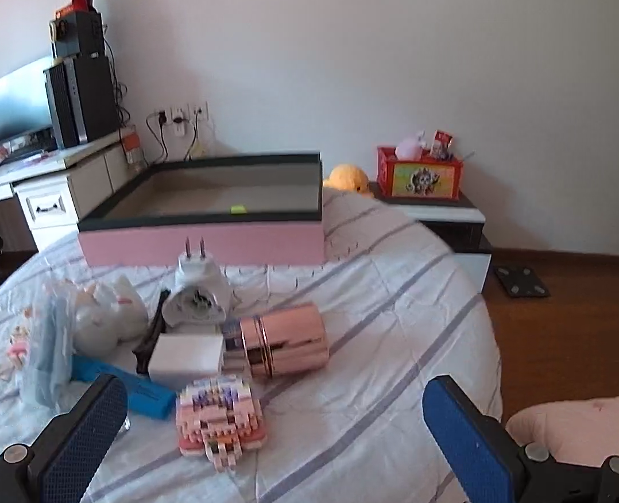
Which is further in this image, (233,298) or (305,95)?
(305,95)

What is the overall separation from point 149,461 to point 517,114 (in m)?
1.806

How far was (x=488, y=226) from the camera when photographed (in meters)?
1.656

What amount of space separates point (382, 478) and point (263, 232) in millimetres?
246

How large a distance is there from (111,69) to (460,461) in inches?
70.13

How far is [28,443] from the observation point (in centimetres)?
15.6

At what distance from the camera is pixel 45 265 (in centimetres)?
36.9

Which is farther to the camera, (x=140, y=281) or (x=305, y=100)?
(x=305, y=100)

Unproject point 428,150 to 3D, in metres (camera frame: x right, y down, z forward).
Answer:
(0.506, -0.428, 1.402)

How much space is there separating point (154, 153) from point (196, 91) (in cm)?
35.4

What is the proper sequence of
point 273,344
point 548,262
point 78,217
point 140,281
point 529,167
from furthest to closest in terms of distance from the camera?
1. point 548,262
2. point 529,167
3. point 78,217
4. point 140,281
5. point 273,344

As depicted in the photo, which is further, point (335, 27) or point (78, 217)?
point (335, 27)

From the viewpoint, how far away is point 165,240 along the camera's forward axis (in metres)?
0.352

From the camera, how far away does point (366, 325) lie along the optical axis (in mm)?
276

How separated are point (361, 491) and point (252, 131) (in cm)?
149.6

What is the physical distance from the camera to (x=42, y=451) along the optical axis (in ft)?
0.179

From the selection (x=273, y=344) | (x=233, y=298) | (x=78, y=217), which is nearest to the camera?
(x=273, y=344)

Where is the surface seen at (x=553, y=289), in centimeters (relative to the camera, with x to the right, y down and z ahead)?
(127.8, 16.4, 151.3)

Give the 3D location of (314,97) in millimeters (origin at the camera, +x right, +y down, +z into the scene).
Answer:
(35, -652, 1401)

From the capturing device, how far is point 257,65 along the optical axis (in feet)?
4.381

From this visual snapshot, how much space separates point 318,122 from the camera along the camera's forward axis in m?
1.452

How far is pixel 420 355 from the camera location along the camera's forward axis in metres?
0.244

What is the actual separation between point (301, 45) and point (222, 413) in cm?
146.5
